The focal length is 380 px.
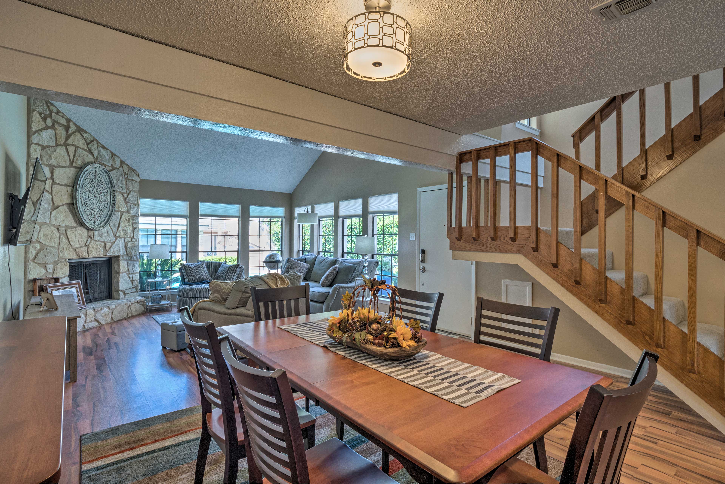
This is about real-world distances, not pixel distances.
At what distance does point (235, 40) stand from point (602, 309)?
300 cm

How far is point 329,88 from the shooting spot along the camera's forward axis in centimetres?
280

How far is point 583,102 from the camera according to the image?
294 cm

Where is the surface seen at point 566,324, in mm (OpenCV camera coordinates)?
(2172, 883, 4000)

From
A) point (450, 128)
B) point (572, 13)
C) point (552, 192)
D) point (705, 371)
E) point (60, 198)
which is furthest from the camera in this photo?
point (60, 198)

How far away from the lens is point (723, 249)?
2.13m

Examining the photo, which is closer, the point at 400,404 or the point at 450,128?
the point at 400,404

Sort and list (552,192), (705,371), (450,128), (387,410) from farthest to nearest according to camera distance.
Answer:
(450,128)
(552,192)
(705,371)
(387,410)

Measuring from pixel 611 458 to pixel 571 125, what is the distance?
4.76 m

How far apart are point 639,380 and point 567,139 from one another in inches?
177

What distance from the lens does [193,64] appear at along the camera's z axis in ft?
7.54

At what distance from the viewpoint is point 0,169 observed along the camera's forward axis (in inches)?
106

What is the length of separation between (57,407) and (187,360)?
3080 millimetres

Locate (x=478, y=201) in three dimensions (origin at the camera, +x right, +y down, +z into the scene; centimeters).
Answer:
(111, -39, 358)

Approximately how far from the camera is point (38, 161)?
10.6 feet

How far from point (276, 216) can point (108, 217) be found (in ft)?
12.2

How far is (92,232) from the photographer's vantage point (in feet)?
18.7

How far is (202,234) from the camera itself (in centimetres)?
798

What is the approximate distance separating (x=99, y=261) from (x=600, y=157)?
7222mm

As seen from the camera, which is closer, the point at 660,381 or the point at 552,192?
the point at 660,381

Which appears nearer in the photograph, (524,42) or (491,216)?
(524,42)

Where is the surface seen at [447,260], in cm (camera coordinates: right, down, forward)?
(119, 25, 524)

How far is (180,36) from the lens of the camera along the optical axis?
6.91 feet
